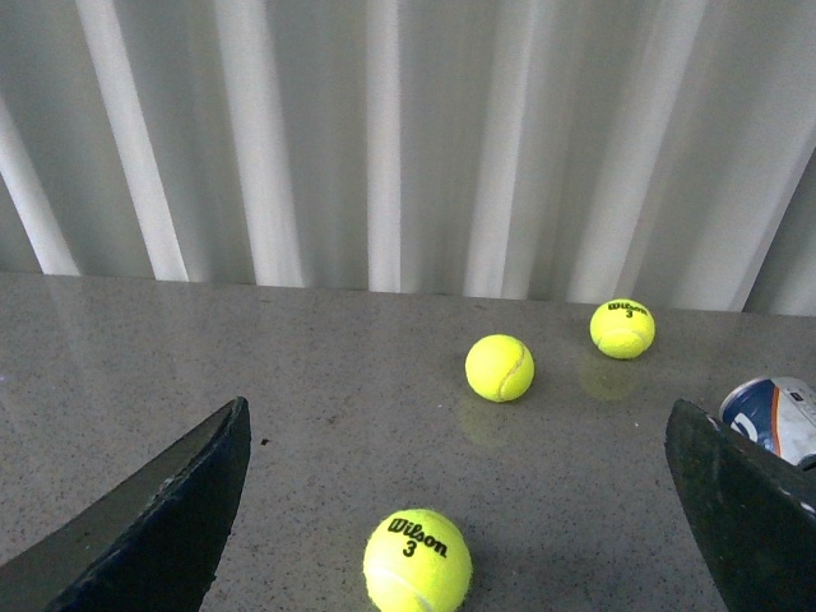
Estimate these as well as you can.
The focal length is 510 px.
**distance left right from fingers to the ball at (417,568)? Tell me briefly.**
Approximately 0.3 cm left.

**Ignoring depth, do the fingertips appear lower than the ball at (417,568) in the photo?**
No.

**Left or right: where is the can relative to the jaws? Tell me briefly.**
Right, that's it.

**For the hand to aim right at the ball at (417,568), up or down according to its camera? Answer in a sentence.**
Move the hand down.

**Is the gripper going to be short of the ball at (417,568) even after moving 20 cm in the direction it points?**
no

